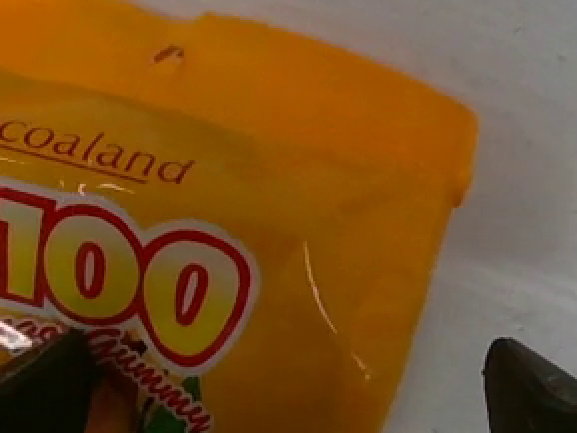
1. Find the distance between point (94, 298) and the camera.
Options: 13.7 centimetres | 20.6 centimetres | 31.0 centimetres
13.7 centimetres
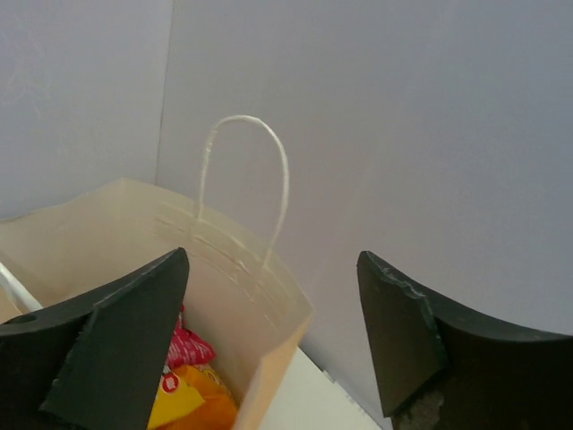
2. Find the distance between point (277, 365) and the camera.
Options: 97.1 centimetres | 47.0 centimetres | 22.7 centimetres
22.7 centimetres
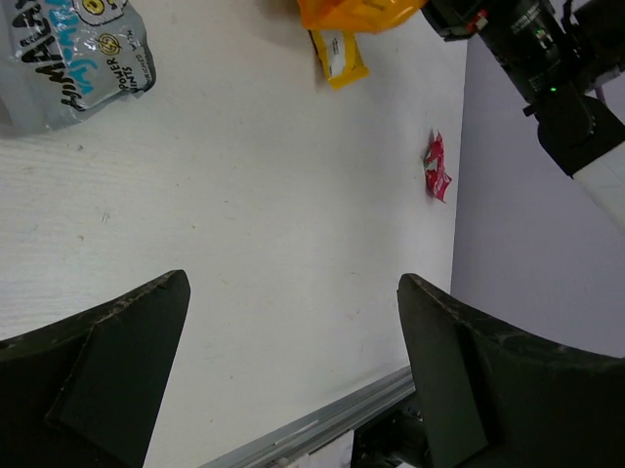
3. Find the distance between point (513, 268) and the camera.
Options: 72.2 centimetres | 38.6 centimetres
72.2 centimetres
